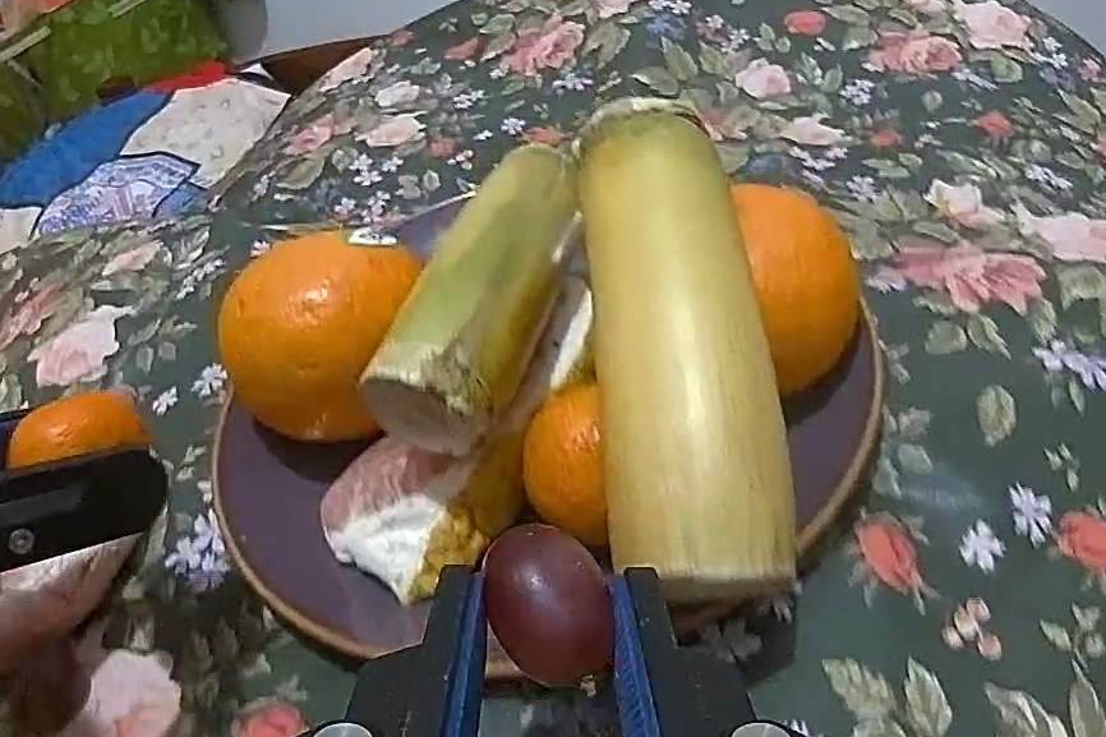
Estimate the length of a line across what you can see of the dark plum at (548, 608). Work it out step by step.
Actual span ≈ 2.5 cm
Edges: (542, 524), (554, 686)
Apparent span = √((554 - 542)² + (686 - 524)²) = 162 px
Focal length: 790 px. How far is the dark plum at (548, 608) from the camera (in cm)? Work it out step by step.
Distance = focal length × actual span / apparent span = 790 × 2.5 / 162 = 12.2 cm
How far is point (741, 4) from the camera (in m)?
0.47
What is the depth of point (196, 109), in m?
0.91
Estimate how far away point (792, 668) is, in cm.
15.2
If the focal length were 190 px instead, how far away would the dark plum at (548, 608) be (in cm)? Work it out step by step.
Distance = focal length × actual span / apparent span = 190 × 2.5 / 162 = 2.9 cm
